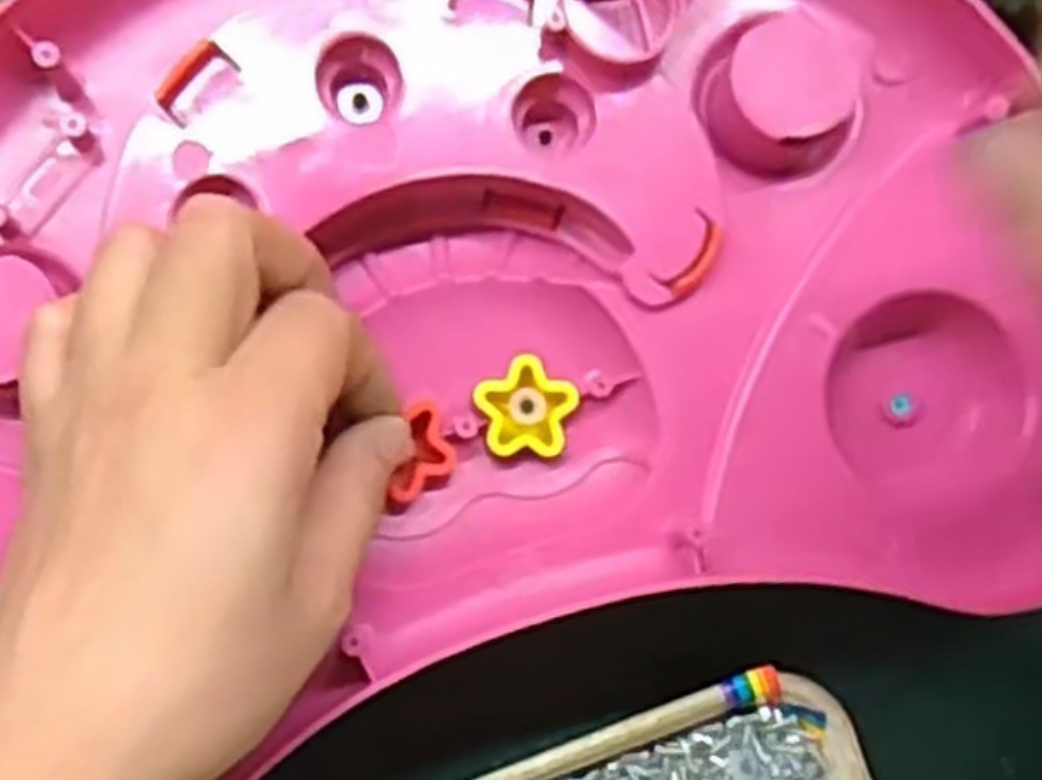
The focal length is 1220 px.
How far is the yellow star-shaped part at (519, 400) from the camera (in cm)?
32.3
